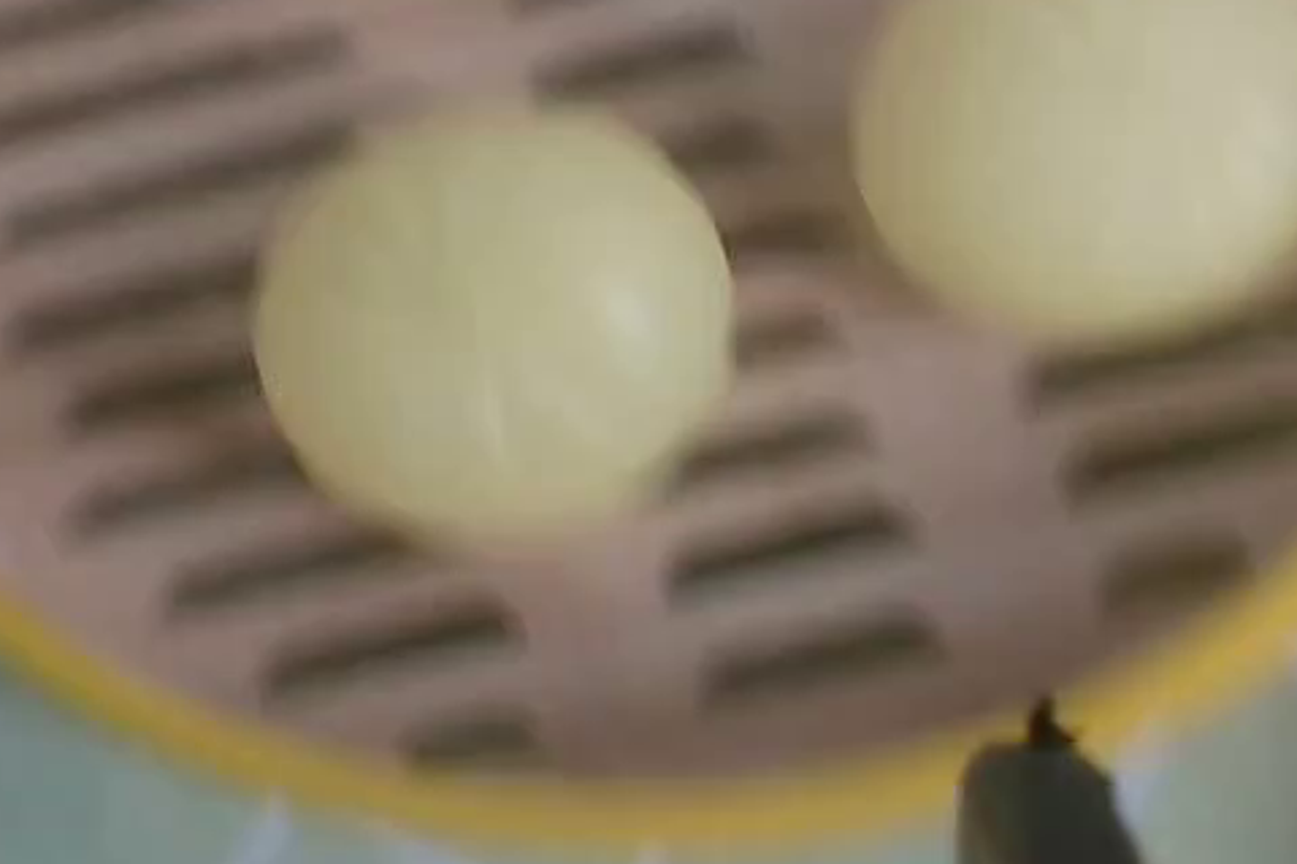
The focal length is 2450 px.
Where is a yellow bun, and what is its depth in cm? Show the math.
Position in the image: (491, 277)
Edges: (255, 325), (732, 325)
Apparent size = 732 - 255 = 477 px
Physical size ~ 5.8 cm
Depth = focal length * physical size / apparent size = 2450 * 5.8 / 477 = 29.8 cm
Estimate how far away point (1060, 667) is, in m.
0.289
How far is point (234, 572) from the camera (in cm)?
31.3
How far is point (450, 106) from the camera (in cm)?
30.8
